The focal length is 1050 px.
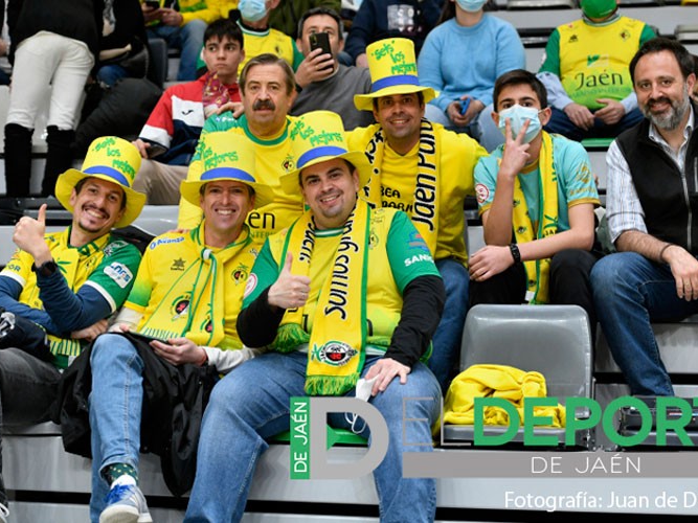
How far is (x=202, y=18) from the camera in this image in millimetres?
5978

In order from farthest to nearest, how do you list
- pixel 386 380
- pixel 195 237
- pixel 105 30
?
1. pixel 105 30
2. pixel 195 237
3. pixel 386 380

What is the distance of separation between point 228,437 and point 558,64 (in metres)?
2.82

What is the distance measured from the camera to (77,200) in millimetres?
3528

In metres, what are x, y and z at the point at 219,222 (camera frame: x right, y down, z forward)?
(-0.41, -0.12, 3.32)

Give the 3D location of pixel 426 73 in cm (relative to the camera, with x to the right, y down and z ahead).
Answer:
(36, -86, 481)

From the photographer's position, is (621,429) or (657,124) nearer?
(621,429)

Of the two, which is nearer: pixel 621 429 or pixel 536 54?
pixel 621 429

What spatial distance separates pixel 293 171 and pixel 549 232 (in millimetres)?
928

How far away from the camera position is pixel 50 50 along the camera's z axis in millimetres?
4930

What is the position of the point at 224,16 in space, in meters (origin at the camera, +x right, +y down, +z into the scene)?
(-0.71, -1.39, 5.98)

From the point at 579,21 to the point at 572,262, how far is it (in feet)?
6.83

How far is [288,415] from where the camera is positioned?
2.96 metres

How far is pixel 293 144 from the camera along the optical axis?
10.6ft

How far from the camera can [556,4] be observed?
20.4ft

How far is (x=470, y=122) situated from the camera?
455cm

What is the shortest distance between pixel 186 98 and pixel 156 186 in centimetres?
45

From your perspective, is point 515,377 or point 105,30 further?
point 105,30

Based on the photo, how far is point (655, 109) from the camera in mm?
3401

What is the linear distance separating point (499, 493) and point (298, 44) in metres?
2.93

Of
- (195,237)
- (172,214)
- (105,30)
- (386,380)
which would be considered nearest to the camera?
(386,380)

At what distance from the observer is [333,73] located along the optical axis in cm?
452

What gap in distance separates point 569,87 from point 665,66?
4.42ft
